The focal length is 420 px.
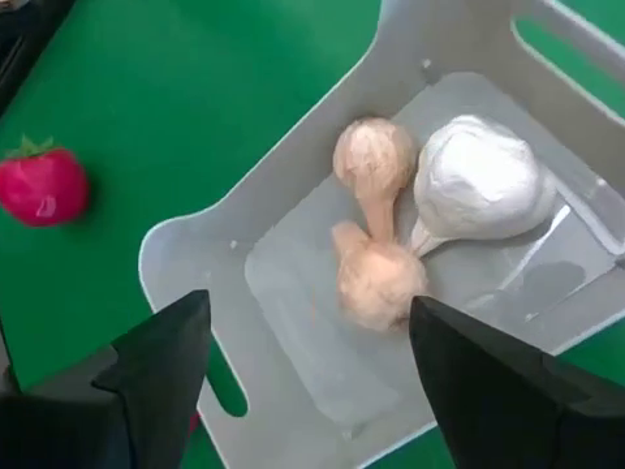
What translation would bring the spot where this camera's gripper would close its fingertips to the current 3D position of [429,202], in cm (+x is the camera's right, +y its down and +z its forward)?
(4.9, -3.3, 7.6)

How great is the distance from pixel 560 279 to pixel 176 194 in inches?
9.68

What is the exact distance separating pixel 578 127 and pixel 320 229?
131 millimetres

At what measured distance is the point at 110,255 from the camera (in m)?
0.335

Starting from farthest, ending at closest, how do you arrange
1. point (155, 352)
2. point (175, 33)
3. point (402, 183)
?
point (175, 33) → point (402, 183) → point (155, 352)

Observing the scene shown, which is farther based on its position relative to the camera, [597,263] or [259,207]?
[259,207]

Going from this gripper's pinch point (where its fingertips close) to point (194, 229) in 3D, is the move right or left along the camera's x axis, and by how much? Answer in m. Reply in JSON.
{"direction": "left", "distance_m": 0.064}

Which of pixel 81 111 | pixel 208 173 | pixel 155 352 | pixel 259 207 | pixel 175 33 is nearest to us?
pixel 155 352

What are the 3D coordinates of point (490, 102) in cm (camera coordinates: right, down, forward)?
(8.8, -6.6, 21.9)

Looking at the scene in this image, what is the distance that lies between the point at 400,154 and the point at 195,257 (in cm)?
12.0

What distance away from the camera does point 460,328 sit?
8.8 cm

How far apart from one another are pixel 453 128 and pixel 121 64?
307mm

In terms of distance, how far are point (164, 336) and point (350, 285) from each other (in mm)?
134

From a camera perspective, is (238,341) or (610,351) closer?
(610,351)

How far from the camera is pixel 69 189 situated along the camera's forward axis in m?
0.319

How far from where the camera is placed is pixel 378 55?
0.195 meters

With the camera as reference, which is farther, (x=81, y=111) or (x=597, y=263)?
(x=81, y=111)

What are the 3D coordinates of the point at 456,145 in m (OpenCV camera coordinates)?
(0.056, -0.035, 0.172)

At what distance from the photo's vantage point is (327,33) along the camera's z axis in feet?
0.882

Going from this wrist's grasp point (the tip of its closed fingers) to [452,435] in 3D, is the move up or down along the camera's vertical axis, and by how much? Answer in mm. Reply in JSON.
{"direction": "down", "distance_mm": 22}

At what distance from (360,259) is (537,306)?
82mm

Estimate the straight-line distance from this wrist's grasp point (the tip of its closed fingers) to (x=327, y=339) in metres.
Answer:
0.138

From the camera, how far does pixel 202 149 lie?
0.305m

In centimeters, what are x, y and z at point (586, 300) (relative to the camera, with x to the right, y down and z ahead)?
(11.6, 2.8, 18.9)

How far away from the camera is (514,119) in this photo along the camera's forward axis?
0.700ft

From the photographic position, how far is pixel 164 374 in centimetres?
7.0

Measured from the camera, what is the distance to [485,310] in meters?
0.210
